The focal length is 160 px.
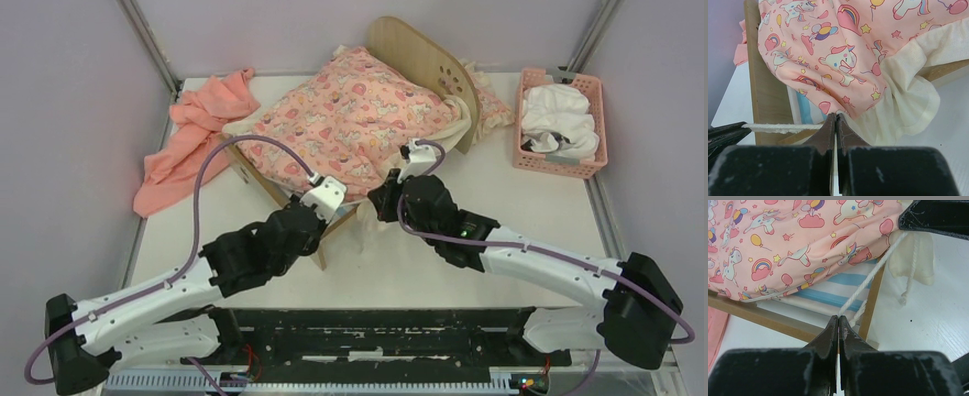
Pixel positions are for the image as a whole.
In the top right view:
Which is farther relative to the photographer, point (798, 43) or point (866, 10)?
point (798, 43)

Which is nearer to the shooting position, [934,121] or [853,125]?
[853,125]

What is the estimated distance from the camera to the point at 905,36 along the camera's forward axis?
6.91 inches

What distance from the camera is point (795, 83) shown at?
0.182 m

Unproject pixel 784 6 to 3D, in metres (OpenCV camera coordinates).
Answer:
(-0.079, -0.136, 0.234)

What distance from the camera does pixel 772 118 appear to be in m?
0.272

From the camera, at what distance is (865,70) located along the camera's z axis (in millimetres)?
157

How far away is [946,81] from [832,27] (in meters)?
0.162

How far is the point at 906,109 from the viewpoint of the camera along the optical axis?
179 mm

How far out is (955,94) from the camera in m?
0.268

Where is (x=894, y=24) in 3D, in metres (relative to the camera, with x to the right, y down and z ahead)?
(0.059, -0.078, 0.167)

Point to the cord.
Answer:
(785, 127)

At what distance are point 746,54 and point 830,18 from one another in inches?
19.29

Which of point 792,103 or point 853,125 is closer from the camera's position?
point 853,125

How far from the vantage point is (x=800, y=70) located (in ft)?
0.603

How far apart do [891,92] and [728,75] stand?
2.170 feet

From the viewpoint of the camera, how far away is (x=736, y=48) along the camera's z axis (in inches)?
23.69

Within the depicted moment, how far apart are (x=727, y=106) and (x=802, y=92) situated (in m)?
0.493
